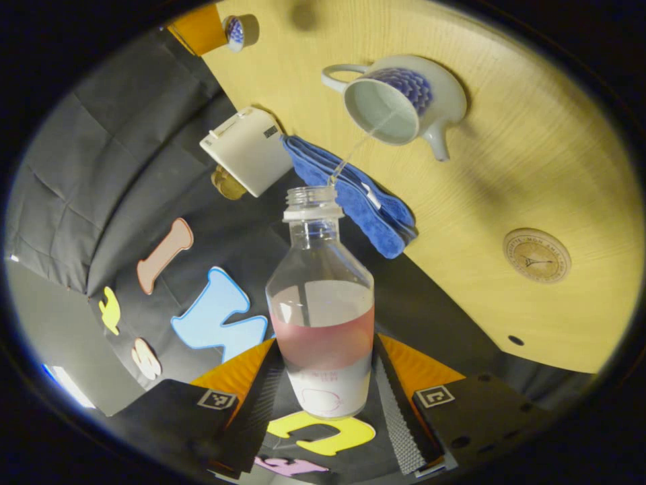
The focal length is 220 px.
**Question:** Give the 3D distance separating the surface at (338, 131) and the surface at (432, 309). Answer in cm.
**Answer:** Approximately 51.6cm.

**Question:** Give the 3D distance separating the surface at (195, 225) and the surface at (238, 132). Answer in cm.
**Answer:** Approximately 36.2cm.

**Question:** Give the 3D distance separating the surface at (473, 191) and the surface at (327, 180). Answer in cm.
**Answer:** Approximately 31.4cm.

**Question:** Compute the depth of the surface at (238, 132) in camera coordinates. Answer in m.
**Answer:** Approximately 0.408m.

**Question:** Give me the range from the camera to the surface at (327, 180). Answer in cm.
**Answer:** Approximately 45.8cm.

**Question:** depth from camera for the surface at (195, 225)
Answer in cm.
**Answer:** Approximately 59.7cm.

